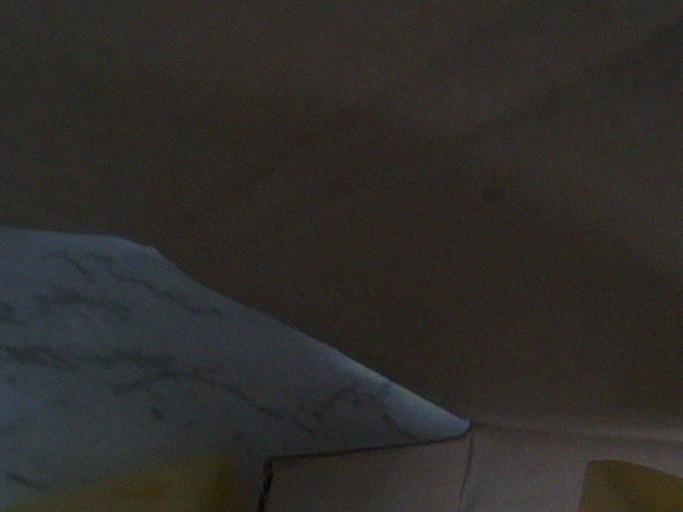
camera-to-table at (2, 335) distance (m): 0.084
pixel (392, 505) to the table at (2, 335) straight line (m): 0.063
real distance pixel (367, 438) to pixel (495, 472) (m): 0.029
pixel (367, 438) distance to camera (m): 0.110
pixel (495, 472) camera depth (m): 0.123
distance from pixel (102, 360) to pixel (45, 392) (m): 0.007
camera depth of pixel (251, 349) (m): 0.100
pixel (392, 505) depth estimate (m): 0.112
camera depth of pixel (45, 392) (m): 0.087
